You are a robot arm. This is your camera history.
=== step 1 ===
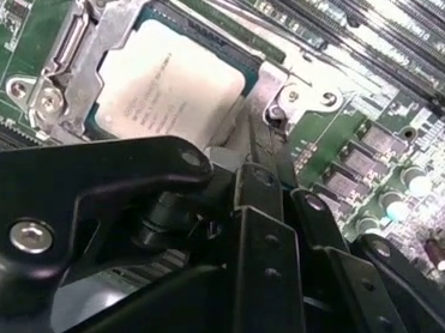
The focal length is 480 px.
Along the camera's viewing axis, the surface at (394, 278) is 10.8 centimetres out.
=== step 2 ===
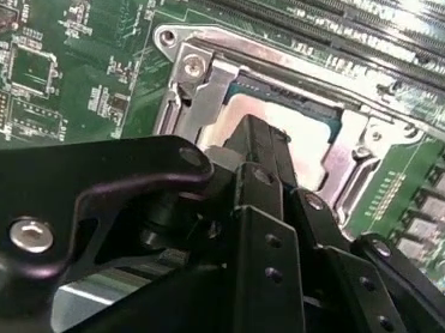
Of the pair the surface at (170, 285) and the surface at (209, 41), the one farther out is the surface at (209, 41).
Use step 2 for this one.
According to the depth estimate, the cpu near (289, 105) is 17.0 centimetres from the camera.
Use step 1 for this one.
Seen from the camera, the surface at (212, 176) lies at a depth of 11.3 centimetres.
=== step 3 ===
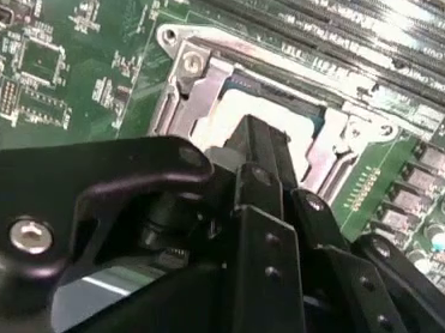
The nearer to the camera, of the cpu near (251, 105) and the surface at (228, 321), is the surface at (228, 321).
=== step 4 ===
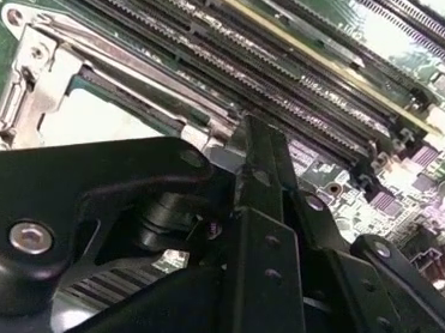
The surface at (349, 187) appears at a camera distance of 17.7 centimetres.
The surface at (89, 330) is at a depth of 6.5 centimetres.
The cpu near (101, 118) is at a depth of 16.7 centimetres.
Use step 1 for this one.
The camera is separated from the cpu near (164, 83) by 15.9 centimetres.
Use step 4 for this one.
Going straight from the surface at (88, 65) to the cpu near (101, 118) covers 1.9 centimetres.
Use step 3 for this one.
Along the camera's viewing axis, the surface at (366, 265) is 10.1 centimetres out.
